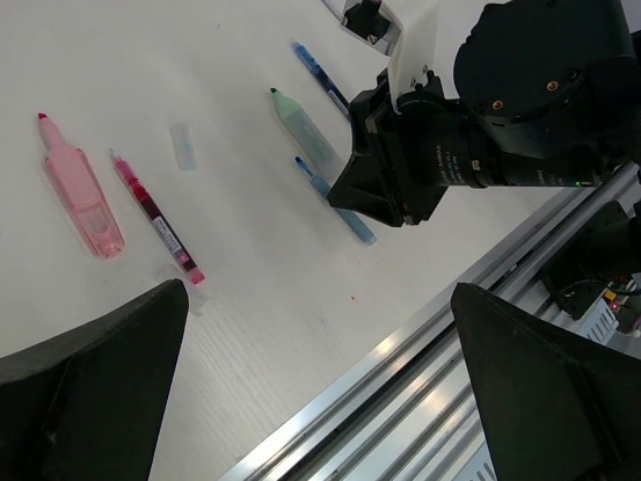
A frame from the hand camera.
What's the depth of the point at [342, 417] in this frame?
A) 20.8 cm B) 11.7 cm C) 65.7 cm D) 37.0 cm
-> D) 37.0 cm
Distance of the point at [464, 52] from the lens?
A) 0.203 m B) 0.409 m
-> A) 0.203 m
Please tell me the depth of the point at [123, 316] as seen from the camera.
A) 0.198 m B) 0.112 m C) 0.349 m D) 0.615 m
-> B) 0.112 m
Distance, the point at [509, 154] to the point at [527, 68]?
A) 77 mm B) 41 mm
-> A) 77 mm
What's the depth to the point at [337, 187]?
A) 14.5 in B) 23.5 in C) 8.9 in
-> A) 14.5 in
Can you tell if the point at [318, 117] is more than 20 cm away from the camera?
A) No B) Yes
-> B) Yes
